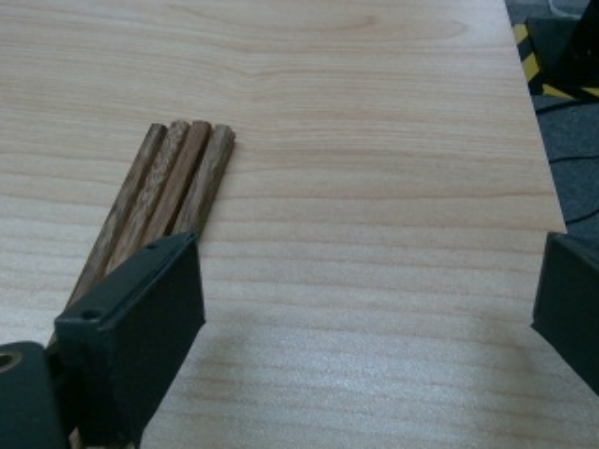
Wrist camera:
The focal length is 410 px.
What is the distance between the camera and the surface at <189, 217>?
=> That's 0.122 m.
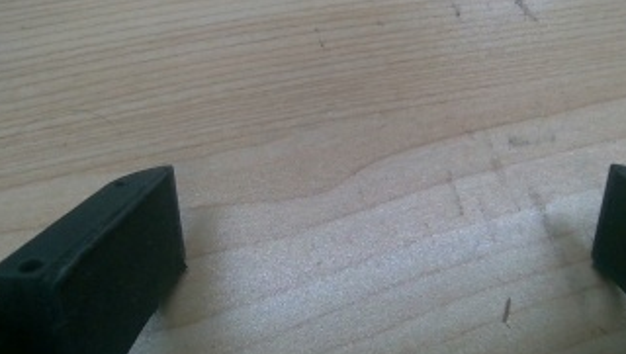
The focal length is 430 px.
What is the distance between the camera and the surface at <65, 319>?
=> That's 0.058 m.
